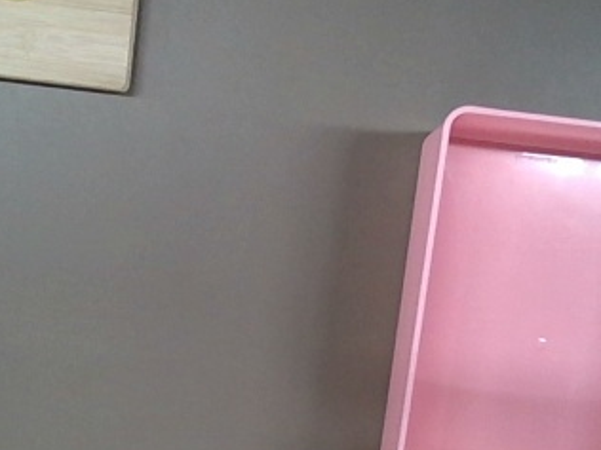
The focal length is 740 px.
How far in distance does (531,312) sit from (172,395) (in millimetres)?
284

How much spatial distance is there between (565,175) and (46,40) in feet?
1.282

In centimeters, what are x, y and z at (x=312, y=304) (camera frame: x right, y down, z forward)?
(0.9, 6.1, 56.0)

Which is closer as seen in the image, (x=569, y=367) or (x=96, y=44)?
(x=96, y=44)

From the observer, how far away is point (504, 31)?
553mm

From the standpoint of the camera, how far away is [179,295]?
0.554 meters

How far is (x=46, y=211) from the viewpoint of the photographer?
545mm

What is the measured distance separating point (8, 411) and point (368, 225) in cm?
31.3

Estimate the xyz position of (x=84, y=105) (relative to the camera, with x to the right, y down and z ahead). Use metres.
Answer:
(-0.158, -0.087, 0.542)

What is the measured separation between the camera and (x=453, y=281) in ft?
1.844

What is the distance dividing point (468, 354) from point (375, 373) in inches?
2.88

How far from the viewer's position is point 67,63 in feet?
1.738

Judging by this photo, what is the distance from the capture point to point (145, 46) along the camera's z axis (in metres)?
0.541

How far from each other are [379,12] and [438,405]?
29.8 centimetres

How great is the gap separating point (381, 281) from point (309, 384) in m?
0.097

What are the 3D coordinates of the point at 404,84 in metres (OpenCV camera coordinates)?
(0.075, -0.101, 0.552)

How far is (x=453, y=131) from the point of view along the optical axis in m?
0.527

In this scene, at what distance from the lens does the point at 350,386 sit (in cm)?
56.5

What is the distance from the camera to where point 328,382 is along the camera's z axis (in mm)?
564
